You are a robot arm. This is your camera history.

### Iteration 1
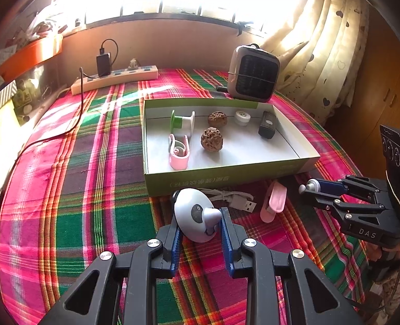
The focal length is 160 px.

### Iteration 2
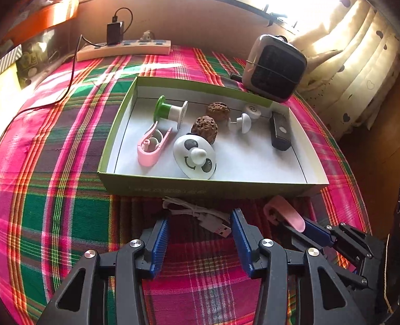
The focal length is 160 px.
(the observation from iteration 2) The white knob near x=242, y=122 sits 7.4 in from the camera.
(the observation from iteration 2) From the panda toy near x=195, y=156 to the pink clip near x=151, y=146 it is 1.7 in.
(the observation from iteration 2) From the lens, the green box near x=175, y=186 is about 4.5 in away.
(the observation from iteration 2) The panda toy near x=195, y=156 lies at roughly 5.3 in from the camera.
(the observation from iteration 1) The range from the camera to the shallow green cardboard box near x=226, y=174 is 6.0 in.
